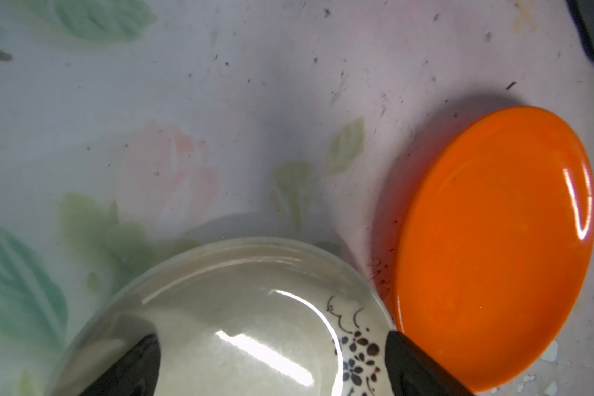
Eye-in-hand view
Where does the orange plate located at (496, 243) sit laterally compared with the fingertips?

14 cm right

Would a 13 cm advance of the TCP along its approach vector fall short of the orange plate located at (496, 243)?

No

